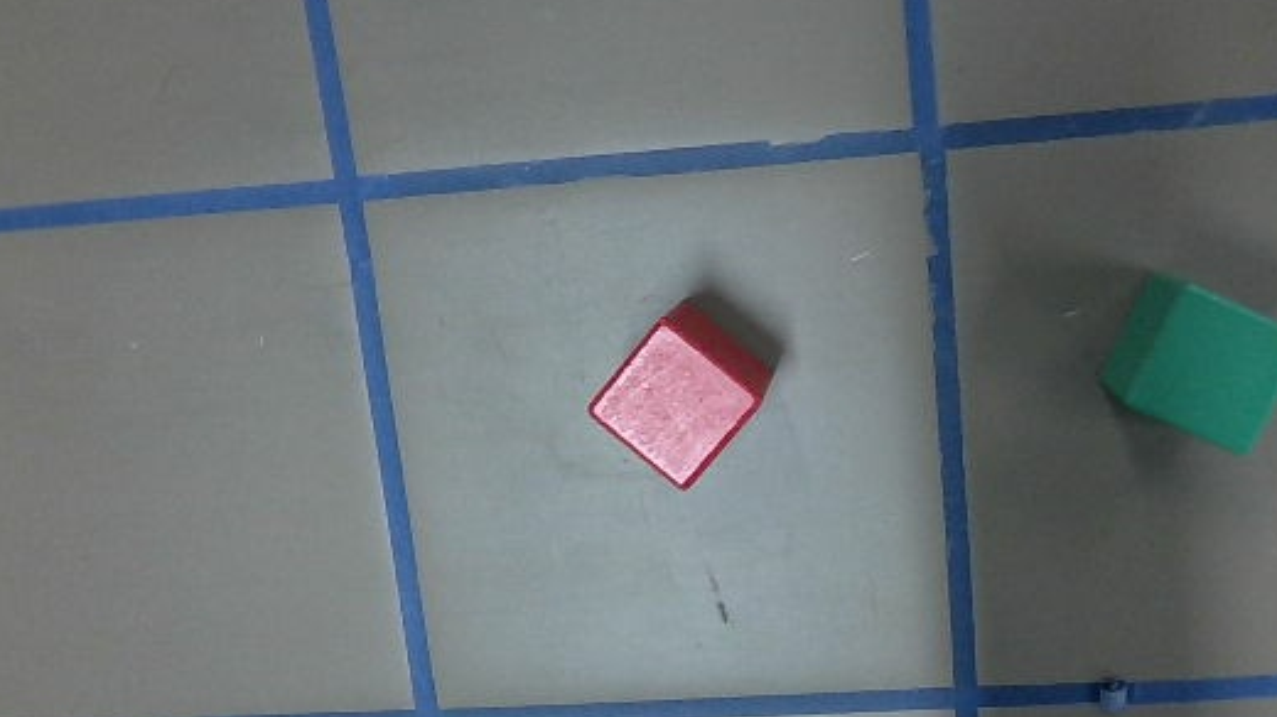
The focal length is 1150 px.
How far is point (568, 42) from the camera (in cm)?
45.2
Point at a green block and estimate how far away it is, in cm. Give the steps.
Pixel: (1199, 362)
Edge pixels: (1174, 423), (1231, 303)
Apparent span = sqrt((1231 - 1174)**2 + (423 - 303)**2) = 133 px
Physical span ~ 4.7 cm
Distance = focal length * physical span / apparent span = 1150 * 4.7 / 133 = 40.6 cm
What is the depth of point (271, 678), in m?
0.526
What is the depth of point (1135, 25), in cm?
43.4
